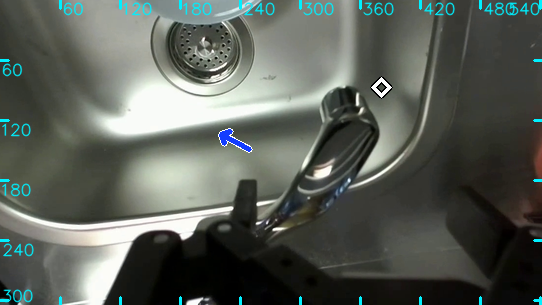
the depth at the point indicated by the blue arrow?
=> approx. 50.3 centimetres
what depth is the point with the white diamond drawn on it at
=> approx. 44.9 centimetres
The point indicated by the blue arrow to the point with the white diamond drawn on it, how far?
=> approx. 22.2 centimetres
